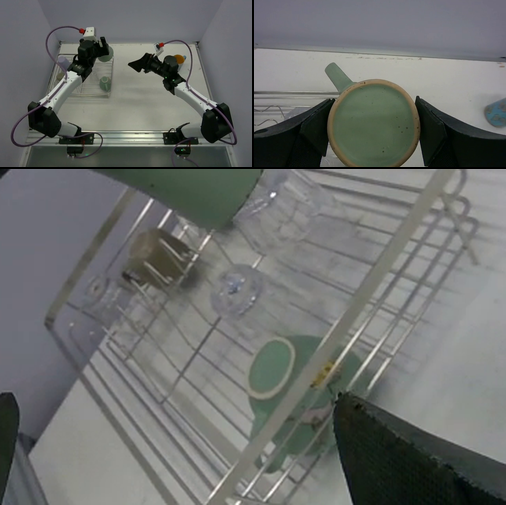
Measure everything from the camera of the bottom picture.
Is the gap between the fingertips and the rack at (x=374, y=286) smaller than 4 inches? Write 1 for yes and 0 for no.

0

